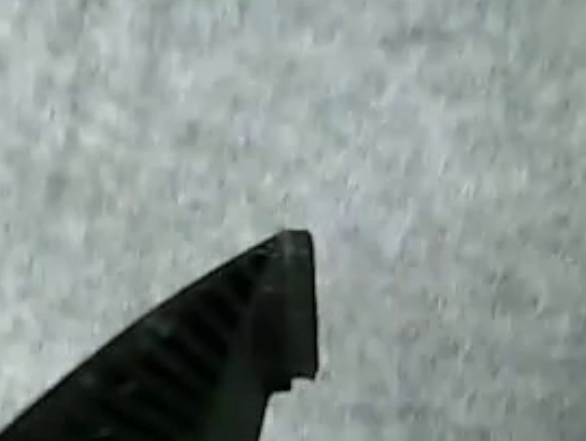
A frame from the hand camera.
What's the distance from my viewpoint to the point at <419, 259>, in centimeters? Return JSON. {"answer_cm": 19.4}
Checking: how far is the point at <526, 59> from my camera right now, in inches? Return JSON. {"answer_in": 6.7}
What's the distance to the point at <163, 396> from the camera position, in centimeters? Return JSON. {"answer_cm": 10.3}
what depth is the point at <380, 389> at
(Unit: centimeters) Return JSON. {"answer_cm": 21.2}
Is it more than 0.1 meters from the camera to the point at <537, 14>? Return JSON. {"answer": true}
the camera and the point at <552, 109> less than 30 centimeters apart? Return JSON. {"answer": true}
